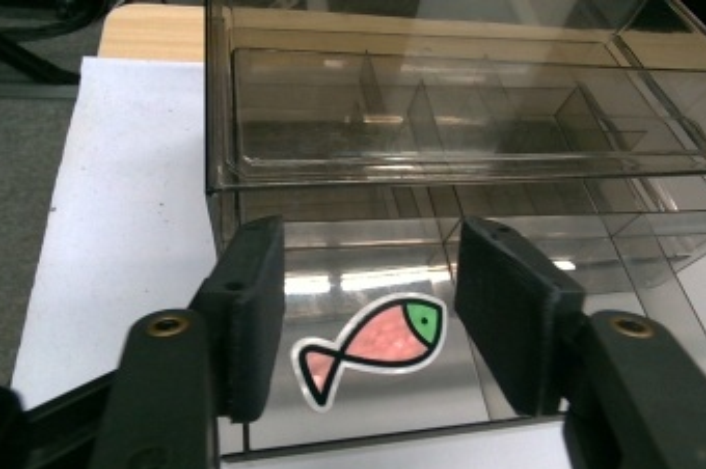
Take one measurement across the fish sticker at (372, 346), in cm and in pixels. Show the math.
Real size ≈ 1.8 cm
Opposite edges: (358, 315), (384, 371)
Size in pixels = sqrt((384 - 358)^2 + (371 - 315)^2) = 62 px
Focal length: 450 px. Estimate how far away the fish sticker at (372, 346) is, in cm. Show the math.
Depth = focal length * real size / size in pixels = 450 * 1.8 / 62 = 13.1 cm
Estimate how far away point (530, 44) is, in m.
0.246
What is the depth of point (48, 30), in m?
1.211
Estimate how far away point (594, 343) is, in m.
0.070
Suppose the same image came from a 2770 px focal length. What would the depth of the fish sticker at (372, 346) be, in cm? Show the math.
Depth = focal length * real size / size in pixels = 2770 * 1.8 / 62 = 80.4 cm
